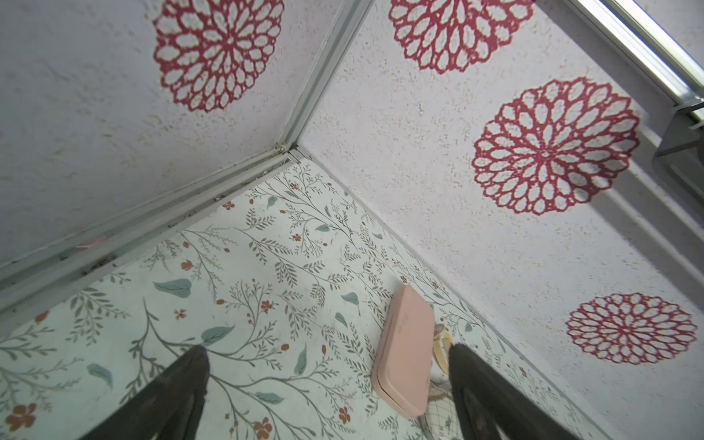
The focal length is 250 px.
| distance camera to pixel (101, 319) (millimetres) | 206 |
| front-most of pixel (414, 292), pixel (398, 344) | pixel (398, 344) |
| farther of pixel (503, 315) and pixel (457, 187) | pixel (503, 315) |
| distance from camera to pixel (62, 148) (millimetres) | 203 |
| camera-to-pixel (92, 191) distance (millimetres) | 252 |
